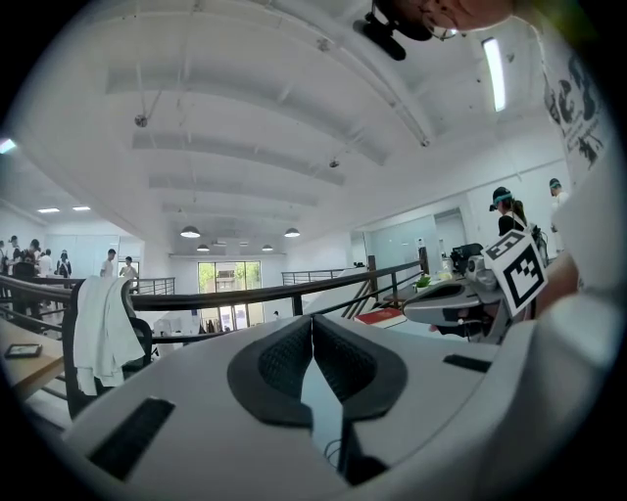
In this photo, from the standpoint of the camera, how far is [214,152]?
8.282 ft

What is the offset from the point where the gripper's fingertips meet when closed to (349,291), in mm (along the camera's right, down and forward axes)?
(931, 1086, 3421)

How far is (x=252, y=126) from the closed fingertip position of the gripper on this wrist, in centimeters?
344.9

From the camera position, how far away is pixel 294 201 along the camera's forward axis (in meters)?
5.123

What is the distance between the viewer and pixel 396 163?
3311 mm

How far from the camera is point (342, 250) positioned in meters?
4.979

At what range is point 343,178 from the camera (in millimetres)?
4678

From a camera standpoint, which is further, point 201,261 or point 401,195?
point 201,261

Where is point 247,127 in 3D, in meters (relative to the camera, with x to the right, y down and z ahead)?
(-1.260, -2.322, 2.301)

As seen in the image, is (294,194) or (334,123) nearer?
(334,123)

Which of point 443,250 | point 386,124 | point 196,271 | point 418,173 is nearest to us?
point 386,124

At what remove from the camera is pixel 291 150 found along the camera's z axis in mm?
3175

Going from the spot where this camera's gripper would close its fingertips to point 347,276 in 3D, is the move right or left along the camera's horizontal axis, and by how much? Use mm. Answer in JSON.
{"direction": "right", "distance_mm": 307}

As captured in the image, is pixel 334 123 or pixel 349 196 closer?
pixel 334 123

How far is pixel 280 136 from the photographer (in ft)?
8.845

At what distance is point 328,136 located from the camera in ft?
8.708

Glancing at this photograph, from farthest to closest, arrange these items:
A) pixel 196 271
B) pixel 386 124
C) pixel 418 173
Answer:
1. pixel 196 271
2. pixel 418 173
3. pixel 386 124

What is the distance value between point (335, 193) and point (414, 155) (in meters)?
2.754

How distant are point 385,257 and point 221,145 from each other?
602.6cm

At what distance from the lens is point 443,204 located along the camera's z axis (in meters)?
3.499

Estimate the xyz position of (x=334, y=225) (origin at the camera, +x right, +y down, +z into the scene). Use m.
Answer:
(0.804, -0.709, 5.104)

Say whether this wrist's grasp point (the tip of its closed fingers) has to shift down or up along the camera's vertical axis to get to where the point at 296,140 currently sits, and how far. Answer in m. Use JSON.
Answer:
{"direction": "up", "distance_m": 2.394}

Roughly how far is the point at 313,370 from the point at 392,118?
12.431 ft

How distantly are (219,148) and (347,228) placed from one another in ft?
13.677

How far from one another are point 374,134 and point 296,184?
2685 millimetres

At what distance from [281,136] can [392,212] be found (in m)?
3.211

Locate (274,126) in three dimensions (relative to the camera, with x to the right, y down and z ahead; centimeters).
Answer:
(-72.5, -235.2, 240.0)
